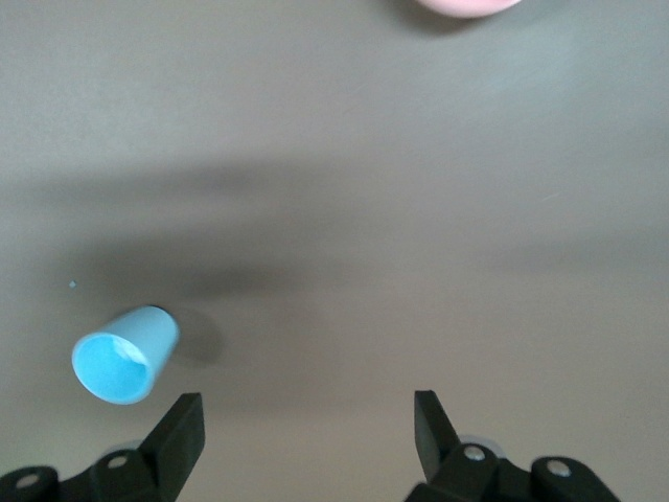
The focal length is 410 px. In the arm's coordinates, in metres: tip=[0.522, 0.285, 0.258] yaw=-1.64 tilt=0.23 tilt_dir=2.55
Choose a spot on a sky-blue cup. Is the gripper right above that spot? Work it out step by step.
Sky-blue cup: at (119, 360)
Going straight down, the gripper lands at: (352, 234)
Offset right in the picture ~ -0.237 m
Offset up in the picture ~ -0.125 m
Picture right, in the arm's axes = (cos(yaw), sin(yaw)) = (cos(-1.64), sin(-1.64)) = (-0.069, -0.998)
Picture up, in the arm's axes = (-sin(yaw), cos(yaw)) = (0.998, -0.069)
Move = offset right * picture right + offset up * picture up = -0.237 * (-0.069, -0.998) + (-0.125) * (0.998, -0.069) = (-0.108, 0.245) m
Goal = tip + move = (0.522, 0.285) + (-0.108, 0.245) = (0.414, 0.530) m
Length of the move = sqrt((-0.108)**2 + 0.245**2) = 0.268 m
Lined up (within 0.02 m)? 0.268 >= 0.02, so no
